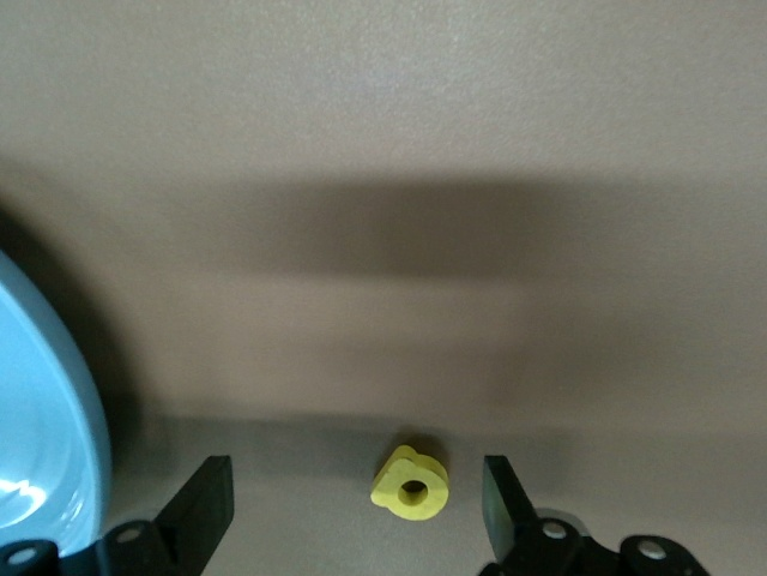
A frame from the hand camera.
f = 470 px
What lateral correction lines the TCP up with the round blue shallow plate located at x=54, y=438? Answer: Left 11 centimeters
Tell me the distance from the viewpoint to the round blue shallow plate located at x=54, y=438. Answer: 17 centimeters
